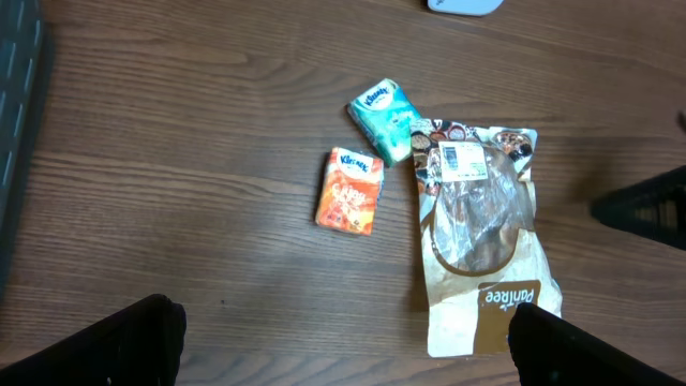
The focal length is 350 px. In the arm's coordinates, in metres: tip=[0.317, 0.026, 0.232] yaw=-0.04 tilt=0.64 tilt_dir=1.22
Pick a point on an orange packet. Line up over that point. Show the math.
Orange packet: at (354, 177)
Spot straight below the gripper: (286, 267)
Error right in the image ~ 0.057 m
Error up in the image ~ 0.082 m
Image right, in the arm's axes = (cos(yaw), sin(yaw)) = (cos(-0.04), sin(-0.04)) = (0.999, -0.040)
Image up, in the arm's axes = (-sin(yaw), cos(yaw)) = (0.040, 0.999)
Move = error right * image right + error up * image up = 0.057 * (0.999, -0.040) + 0.082 * (0.040, 0.999) = (0.060, 0.080) m
New position = tip + move = (0.317, 0.026) + (0.060, 0.080) = (0.377, 0.106) m
Distance to move = sqrt(0.060**2 + 0.080**2) = 0.100 m
Lined up to begin with (within 0.02 m)? 0.100 >= 0.02, so no
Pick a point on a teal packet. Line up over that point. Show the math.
Teal packet: at (382, 112)
Spot straight below the gripper: (286, 267)
Error right in the image ~ 0.085 m
Error up in the image ~ 0.150 m
Image right, in the arm's axes = (cos(yaw), sin(yaw)) = (cos(-0.04), sin(-0.04)) = (0.999, -0.040)
Image up, in the arm's axes = (-sin(yaw), cos(yaw)) = (0.040, 0.999)
Move = error right * image right + error up * image up = 0.085 * (0.999, -0.040) + 0.150 * (0.040, 0.999) = (0.091, 0.146) m
New position = tip + move = (0.317, 0.026) + (0.091, 0.146) = (0.408, 0.172) m
Distance to move = sqrt(0.091**2 + 0.146**2) = 0.172 m
Lined up to begin with (within 0.02 m)? 0.172 >= 0.02, so no
